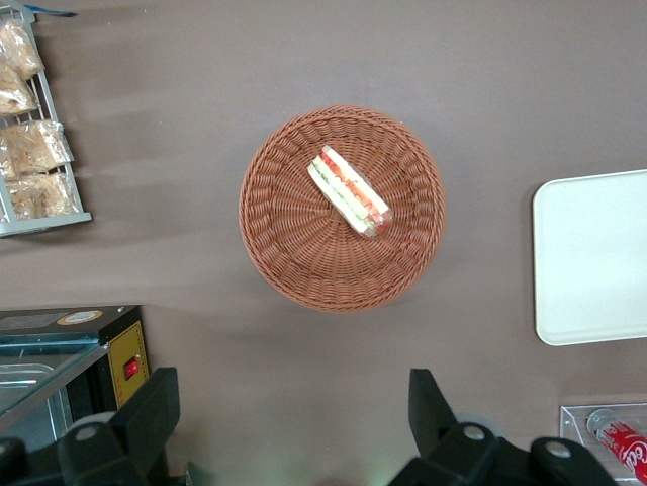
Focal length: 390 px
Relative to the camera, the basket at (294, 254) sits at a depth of 24.2 inches.
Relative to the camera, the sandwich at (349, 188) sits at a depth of 20.1 inches.
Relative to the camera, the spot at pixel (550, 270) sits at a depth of 24.1 inches.
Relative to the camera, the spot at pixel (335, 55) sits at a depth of 22.5 inches.
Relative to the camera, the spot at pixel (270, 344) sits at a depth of 25.9 inches.
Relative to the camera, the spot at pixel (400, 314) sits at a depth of 25.2 inches.
